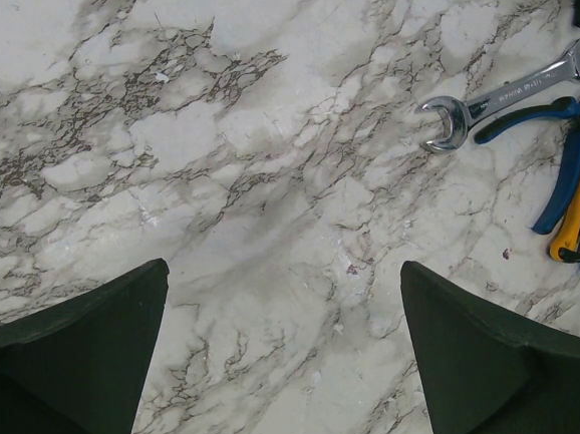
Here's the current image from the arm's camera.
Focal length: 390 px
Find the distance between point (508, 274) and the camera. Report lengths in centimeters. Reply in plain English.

Measured from the camera, point (508, 274) is 34.7 centimeters away.

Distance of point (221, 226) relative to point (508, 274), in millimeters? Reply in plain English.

The estimated distance from point (221, 226) to point (508, 274) is 258 millimeters.

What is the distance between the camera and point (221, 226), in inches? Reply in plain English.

Measured from the camera, point (221, 226) is 11.0 inches away.

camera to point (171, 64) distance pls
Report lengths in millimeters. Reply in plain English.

In camera coordinates, point (171, 64) has a depth of 273 millimeters.

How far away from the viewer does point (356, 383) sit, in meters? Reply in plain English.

The z-distance from the camera to point (356, 383) is 0.305 meters.

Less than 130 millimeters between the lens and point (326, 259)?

no

